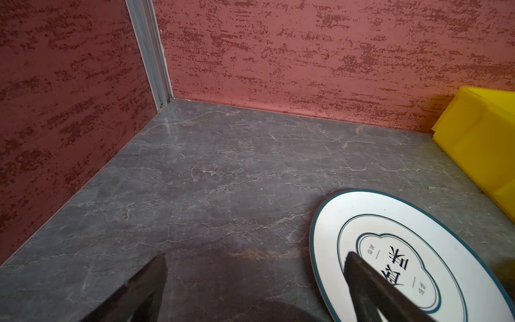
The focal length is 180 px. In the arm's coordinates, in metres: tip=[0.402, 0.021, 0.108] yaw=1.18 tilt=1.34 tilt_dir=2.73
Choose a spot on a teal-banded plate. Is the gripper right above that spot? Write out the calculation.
Teal-banded plate: at (367, 223)
Going straight down, the gripper lands at: (247, 312)
Error right in the picture ≈ 0.149 m
Error up in the picture ≈ 0.085 m
Picture right, in the arm's axes = (cos(yaw), sin(yaw)) = (cos(1.18), sin(1.18)) = (0.381, 0.925)
Picture up, in the arm's axes = (-sin(yaw), cos(yaw)) = (-0.925, 0.381)
Move = error right · picture right + error up · picture up = 0.149 · (0.381, 0.925) + 0.085 · (-0.925, 0.381) = (-0.022, 0.170) m
Goal = tip + move = (0.402, 0.021) + (-0.022, 0.170) = (0.380, 0.191) m
Distance to move = √((-0.022)² + 0.170²) = 0.171 m
Lined up (within 0.02 m)? 0.171 ≥ 0.02, so no
